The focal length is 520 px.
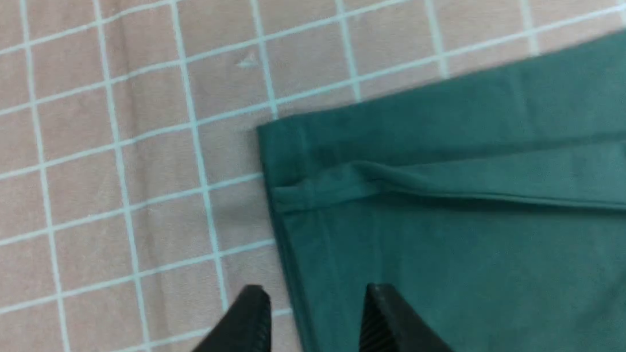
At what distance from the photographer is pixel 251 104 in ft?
0.977

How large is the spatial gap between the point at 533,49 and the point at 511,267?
0.117 metres

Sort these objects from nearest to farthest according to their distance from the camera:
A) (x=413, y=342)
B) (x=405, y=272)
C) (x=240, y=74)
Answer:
(x=413, y=342) → (x=405, y=272) → (x=240, y=74)

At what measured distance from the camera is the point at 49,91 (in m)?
0.317

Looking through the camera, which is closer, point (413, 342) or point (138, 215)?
point (413, 342)

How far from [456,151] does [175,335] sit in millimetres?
182

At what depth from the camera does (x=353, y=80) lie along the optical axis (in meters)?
0.292

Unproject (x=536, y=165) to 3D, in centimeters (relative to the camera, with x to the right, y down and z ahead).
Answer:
(11.2, -0.5, 26.4)

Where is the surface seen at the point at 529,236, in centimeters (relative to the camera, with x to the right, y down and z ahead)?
(10.7, 3.0, 26.0)

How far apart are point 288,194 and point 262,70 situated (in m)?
0.075

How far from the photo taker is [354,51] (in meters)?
0.294

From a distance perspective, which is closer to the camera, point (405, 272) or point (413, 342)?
point (413, 342)

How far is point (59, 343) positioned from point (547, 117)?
0.292 m

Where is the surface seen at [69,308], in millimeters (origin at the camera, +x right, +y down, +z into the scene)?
(-139, 76, 294)

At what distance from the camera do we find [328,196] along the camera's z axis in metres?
0.278

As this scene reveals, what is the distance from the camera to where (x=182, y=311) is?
0.285 metres

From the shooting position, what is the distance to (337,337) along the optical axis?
27.0 centimetres

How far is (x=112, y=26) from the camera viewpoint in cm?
31.7

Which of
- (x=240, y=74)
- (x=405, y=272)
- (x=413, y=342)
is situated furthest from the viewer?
(x=240, y=74)

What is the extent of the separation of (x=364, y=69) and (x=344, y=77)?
0.039 ft

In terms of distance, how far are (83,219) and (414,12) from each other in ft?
0.732

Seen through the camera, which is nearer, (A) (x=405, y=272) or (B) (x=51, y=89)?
(A) (x=405, y=272)

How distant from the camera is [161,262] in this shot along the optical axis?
0.291 meters
